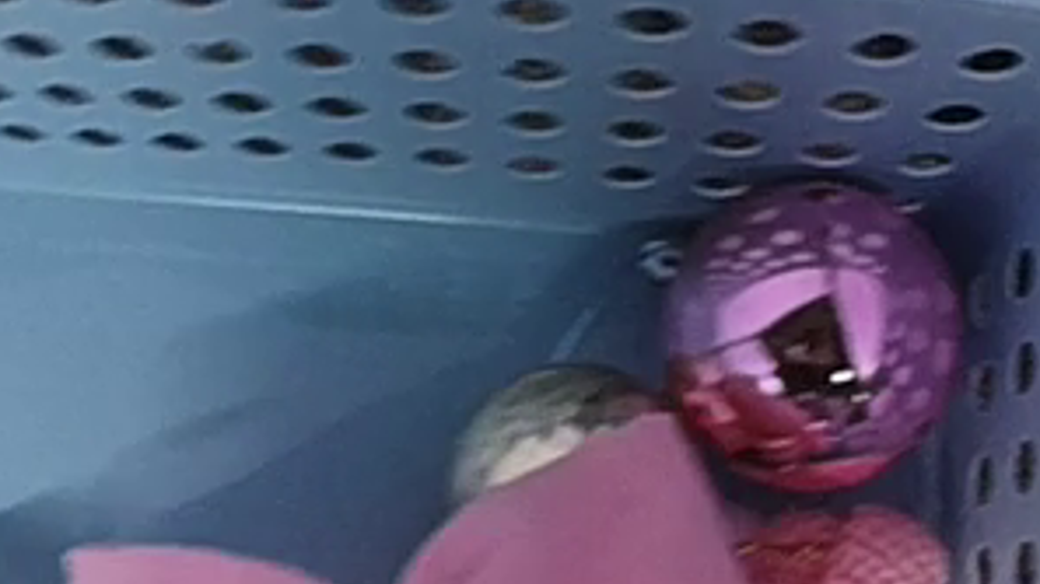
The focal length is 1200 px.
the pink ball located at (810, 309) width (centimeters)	4.4
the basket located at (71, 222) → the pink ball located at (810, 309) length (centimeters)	13.5
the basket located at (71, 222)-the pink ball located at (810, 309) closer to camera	pink ball
